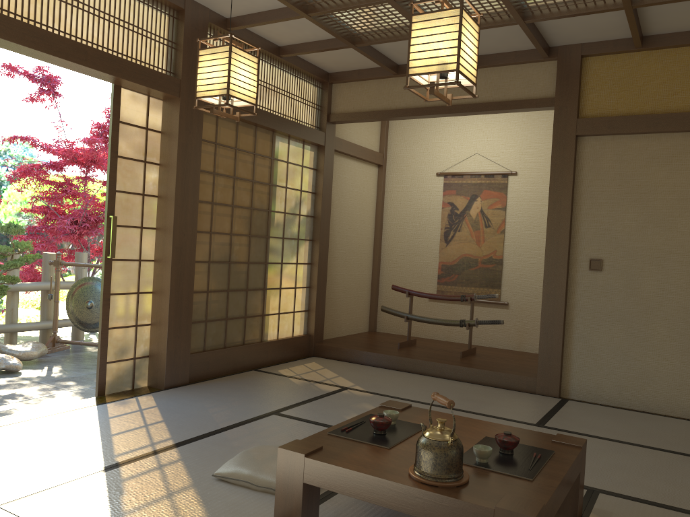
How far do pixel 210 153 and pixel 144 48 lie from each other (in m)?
0.97

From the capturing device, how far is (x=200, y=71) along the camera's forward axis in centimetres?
299

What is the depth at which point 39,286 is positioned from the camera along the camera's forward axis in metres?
6.48

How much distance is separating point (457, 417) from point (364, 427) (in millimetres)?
555

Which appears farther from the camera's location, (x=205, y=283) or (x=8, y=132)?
(x=8, y=132)

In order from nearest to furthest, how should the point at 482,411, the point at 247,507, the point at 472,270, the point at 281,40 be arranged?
the point at 247,507
the point at 482,411
the point at 281,40
the point at 472,270

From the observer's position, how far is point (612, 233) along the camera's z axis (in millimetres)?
4933

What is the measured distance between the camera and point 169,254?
4561mm

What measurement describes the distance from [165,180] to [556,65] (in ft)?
11.3

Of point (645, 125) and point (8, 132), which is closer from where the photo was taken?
point (645, 125)

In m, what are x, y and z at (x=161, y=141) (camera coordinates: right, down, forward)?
(-1.42, -0.91, 4.63)

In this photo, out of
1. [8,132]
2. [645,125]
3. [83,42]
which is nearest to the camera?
[83,42]

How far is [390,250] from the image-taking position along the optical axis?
294 inches

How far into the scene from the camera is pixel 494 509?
1.92m

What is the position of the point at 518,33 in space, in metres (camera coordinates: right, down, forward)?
(1.42, -1.84, 4.87)

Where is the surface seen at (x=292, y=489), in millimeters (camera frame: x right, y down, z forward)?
(-203, 898, 2324)

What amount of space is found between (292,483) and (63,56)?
2.96 m

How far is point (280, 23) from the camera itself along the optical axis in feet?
16.3

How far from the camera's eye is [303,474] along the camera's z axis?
2.30m

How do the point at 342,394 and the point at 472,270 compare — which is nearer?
the point at 342,394

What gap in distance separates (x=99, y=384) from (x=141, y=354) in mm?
414

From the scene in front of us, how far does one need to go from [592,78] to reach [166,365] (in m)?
4.19

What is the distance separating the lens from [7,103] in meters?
9.50
